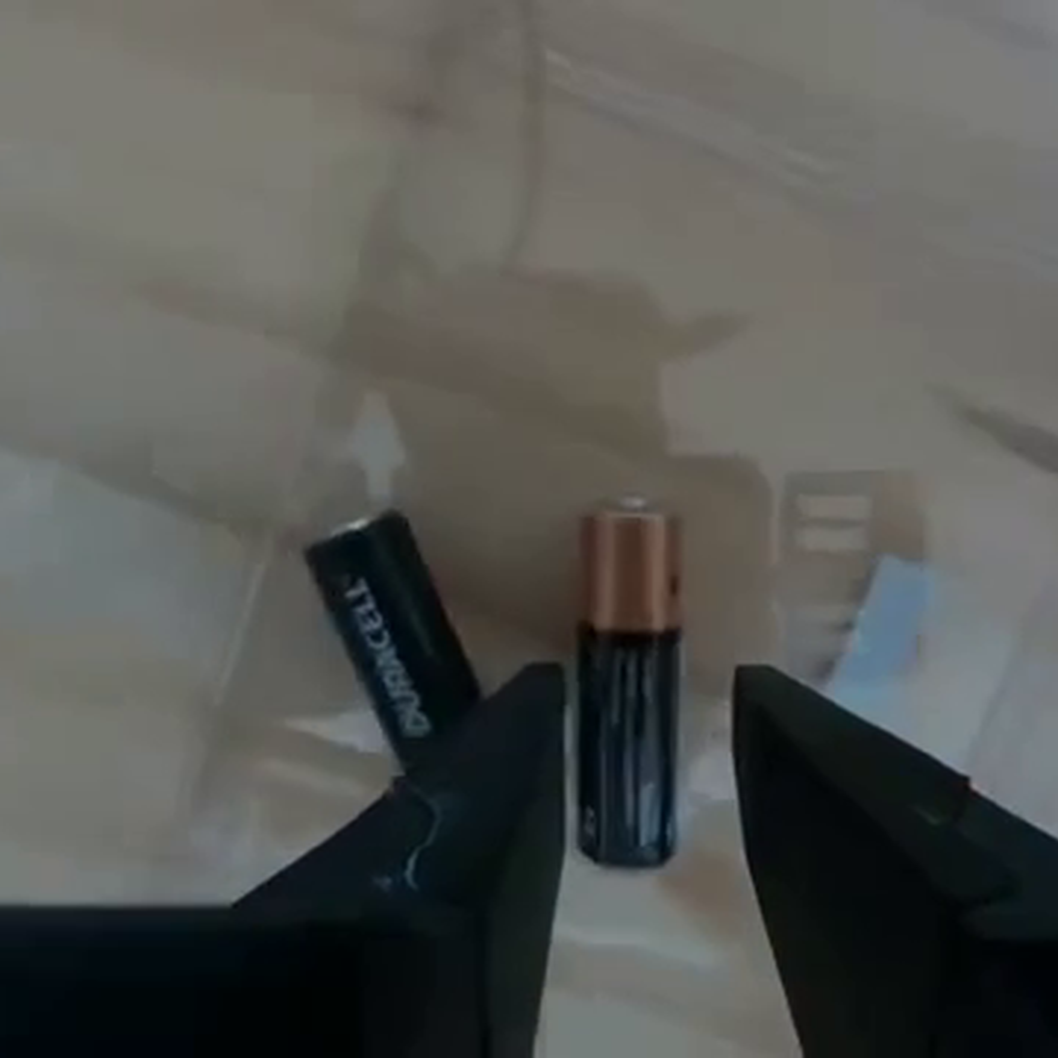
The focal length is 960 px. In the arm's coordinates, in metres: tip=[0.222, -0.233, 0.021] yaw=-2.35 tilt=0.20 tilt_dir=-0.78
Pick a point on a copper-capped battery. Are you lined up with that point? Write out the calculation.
Copper-capped battery: pixel (627, 530)
Going straight down, the gripper lands at: (637, 664)
Gap right in the picture ≈ -0.001 m
Gap up in the picture ≈ 0.017 m
Picture right, in the arm's axes = (cos(yaw), sin(yaw)) = (cos(-2.35), sin(-2.35)) = (-0.703, -0.711)
Picture up, in the arm's axes = (-sin(yaw), cos(yaw)) = (0.711, -0.703)
Move = gap right · picture right + gap up · picture up = -0.001 · (-0.703, -0.711) + 0.017 · (0.711, -0.703) = (0.013, -0.011) m
New position = tip + move = (0.222, -0.233) + (0.013, -0.011) = (0.235, -0.244) m
Length of the move = √(0.013² + (-0.011)²) = 0.017 m
Lined up (within 0.02 m)? 0.017 < 0.02, so yes
